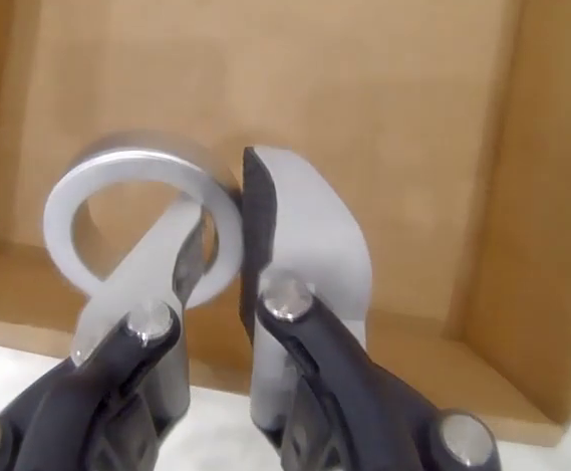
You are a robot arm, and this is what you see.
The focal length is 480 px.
The distance between the lens and the spot at (246, 222) is 11.5 centimeters.
Looking through the camera, the spot at (482, 350) is about 18.6 centimeters away.
Of the spot at (98, 397) and the spot at (439, 327), the more distant from the viewpoint is the spot at (439, 327).
